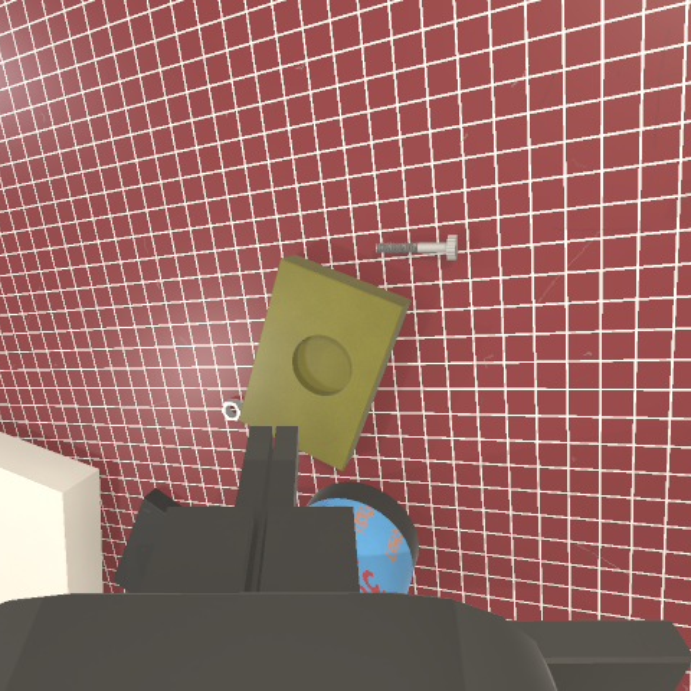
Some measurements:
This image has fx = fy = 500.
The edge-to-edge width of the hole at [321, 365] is 2.7 cm.
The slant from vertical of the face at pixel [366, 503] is 1°.
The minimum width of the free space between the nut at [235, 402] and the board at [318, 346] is 0.5 cm.
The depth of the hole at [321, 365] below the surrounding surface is 0.5 cm.
